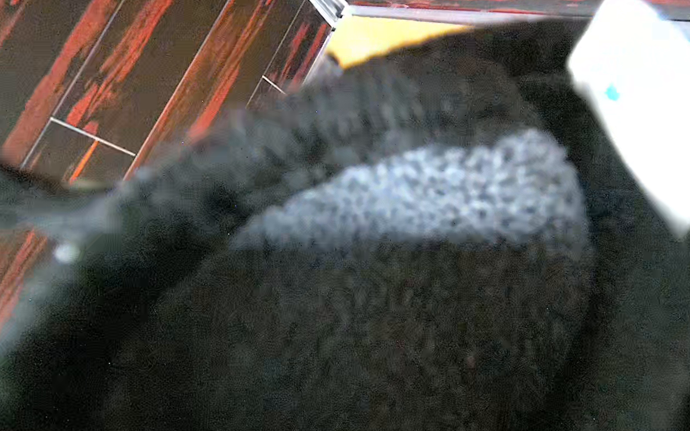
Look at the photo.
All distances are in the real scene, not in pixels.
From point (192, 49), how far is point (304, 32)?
21.7 centimeters

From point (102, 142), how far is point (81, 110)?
5.1 centimeters

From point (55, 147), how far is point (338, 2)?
52.2 centimeters

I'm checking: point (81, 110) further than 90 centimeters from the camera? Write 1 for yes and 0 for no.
0

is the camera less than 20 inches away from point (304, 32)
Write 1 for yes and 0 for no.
0

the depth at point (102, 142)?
65.6 centimeters

